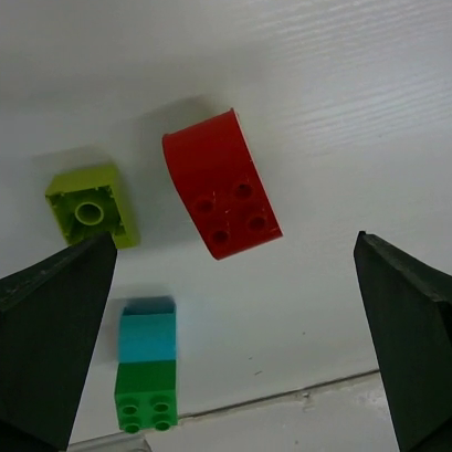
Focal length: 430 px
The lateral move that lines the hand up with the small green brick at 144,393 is 1.9 inches to the left.
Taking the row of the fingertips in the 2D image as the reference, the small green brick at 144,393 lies below it.
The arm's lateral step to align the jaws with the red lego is 0.4 inches to the left.
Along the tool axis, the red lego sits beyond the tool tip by 1.3 inches.
